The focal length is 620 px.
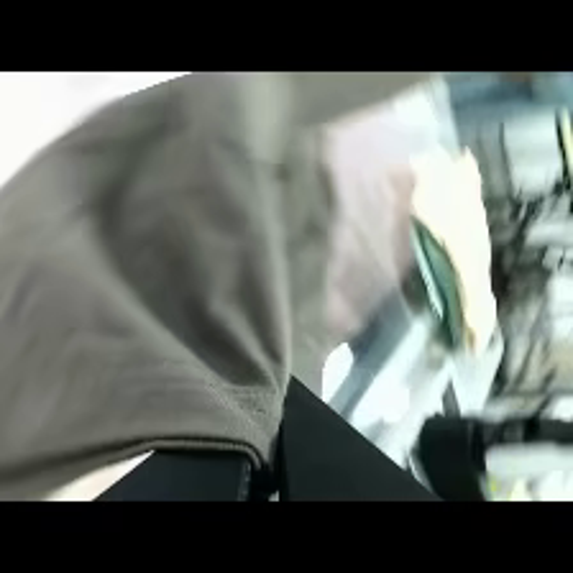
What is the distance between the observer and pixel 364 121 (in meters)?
0.858

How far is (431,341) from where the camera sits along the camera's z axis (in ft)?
3.262

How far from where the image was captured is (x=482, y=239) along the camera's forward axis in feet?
3.392

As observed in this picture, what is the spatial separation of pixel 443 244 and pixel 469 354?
0.271 meters

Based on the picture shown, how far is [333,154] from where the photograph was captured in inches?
30.88

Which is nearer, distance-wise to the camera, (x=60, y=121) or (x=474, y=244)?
(x=60, y=121)

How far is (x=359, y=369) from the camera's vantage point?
79.2cm

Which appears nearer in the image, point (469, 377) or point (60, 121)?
point (60, 121)

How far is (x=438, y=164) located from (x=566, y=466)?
51.3cm

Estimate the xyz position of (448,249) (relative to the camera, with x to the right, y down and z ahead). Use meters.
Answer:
(0.286, -0.075, 0.972)

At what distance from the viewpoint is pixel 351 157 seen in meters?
0.826

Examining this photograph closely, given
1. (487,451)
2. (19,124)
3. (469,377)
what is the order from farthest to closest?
(469,377) > (487,451) > (19,124)

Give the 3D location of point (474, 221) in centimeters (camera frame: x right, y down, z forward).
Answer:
(34.1, -12.5, 101.4)

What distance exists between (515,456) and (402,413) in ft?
0.527

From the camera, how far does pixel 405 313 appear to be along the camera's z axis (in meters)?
0.933

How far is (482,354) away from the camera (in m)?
1.202

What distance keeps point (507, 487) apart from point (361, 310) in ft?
1.027

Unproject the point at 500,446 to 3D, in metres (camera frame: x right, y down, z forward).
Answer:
(0.301, 0.195, 0.796)

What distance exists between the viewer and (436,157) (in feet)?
3.478

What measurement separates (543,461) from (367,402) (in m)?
0.229

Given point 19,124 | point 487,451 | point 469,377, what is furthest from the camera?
point 469,377

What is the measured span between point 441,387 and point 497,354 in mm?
394

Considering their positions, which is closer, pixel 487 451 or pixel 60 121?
pixel 60 121
